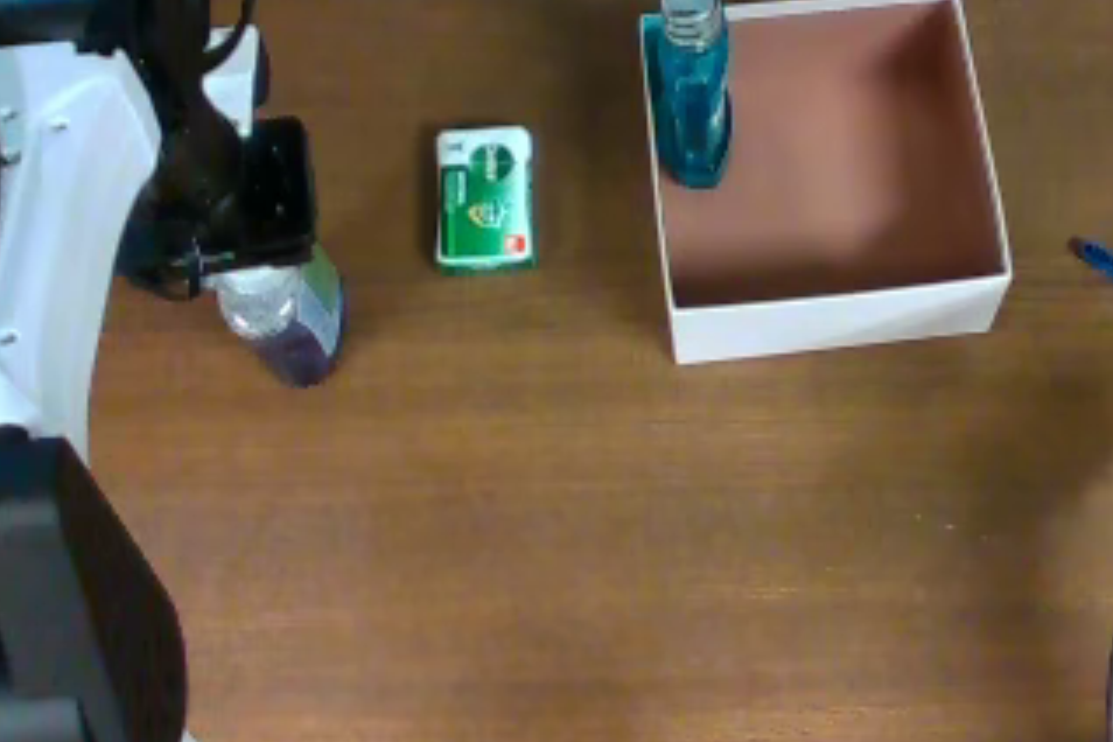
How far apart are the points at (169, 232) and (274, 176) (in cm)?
5.9
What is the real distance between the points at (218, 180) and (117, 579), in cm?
27.1
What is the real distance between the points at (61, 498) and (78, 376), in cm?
8.2
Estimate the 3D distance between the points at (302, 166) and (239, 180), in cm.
4.1
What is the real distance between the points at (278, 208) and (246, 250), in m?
0.025
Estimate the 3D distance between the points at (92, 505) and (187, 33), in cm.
23.5
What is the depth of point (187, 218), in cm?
71.7
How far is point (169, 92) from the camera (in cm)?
62.5
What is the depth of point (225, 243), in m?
0.753
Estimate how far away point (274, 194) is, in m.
0.764
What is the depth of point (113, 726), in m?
0.468
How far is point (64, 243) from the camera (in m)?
0.522
